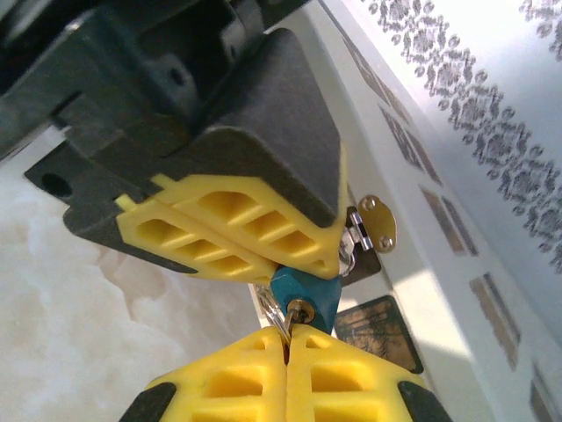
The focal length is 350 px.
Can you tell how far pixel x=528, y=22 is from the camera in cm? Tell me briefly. 40.9cm or so.
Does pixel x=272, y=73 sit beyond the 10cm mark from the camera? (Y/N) N
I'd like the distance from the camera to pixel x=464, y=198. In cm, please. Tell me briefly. The camera is 51.0cm from pixel x=464, y=198.
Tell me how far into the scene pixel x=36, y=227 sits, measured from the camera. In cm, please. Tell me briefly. Approximately 17.3cm.
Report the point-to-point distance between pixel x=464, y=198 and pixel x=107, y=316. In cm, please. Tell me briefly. Roughly 49.9cm in a straight line.
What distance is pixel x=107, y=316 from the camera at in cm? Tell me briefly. Somewhere near 17.3cm.
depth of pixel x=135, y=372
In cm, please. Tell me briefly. Approximately 16.9cm.
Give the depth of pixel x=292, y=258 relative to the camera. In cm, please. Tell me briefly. I'd say 9.2cm.
